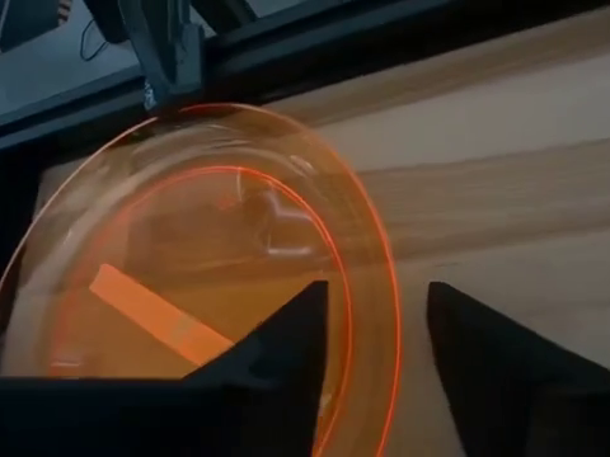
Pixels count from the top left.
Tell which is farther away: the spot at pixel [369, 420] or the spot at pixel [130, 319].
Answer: spot at pixel [130, 319]
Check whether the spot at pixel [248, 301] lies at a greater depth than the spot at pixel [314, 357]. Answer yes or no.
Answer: Yes.
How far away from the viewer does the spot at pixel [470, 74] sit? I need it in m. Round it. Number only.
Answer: 0.12
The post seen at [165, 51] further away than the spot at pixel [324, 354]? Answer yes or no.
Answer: Yes.
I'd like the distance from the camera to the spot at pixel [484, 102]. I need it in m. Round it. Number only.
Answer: 0.12
